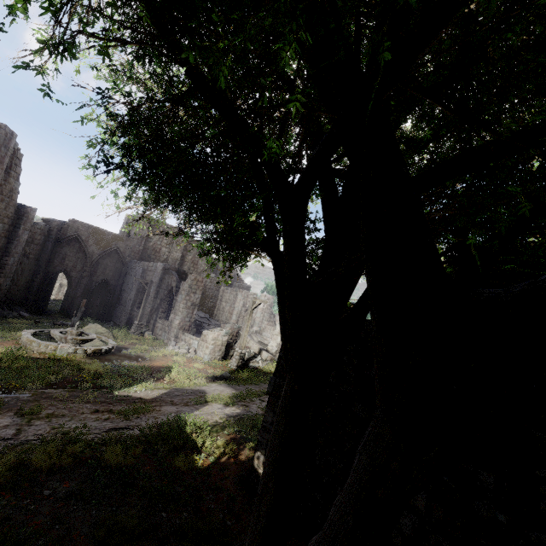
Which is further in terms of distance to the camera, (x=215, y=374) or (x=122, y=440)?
(x=215, y=374)

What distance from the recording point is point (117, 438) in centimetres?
738

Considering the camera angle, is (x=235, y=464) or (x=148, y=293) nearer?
(x=235, y=464)

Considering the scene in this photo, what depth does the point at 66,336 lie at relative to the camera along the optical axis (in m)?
13.8

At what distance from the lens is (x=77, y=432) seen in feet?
22.9

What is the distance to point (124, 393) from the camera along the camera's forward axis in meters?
10.2

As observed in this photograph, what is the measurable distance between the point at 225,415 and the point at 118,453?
13.2 ft

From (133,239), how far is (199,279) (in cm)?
1563

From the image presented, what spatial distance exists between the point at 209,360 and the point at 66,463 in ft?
39.6

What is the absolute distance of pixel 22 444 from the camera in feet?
20.6

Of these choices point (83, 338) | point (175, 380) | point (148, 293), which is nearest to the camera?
point (175, 380)

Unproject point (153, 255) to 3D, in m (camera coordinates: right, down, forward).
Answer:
(-15.20, -2.23, 34.88)

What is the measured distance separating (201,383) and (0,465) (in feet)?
25.6

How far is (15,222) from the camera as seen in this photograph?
843 inches

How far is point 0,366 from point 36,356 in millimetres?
2063

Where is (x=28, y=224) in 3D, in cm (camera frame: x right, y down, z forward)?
(-2003, -395, 2238)

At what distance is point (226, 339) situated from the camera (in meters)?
18.8

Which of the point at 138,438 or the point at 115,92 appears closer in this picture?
the point at 115,92

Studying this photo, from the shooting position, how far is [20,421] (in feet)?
23.6

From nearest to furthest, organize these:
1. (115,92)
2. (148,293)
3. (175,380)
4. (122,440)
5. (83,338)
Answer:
(115,92)
(122,440)
(175,380)
(83,338)
(148,293)

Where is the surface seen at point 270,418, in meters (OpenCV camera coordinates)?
(-0.05, 3.60, 6.75)

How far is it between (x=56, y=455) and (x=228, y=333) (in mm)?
12912

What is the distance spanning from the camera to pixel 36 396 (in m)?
8.56
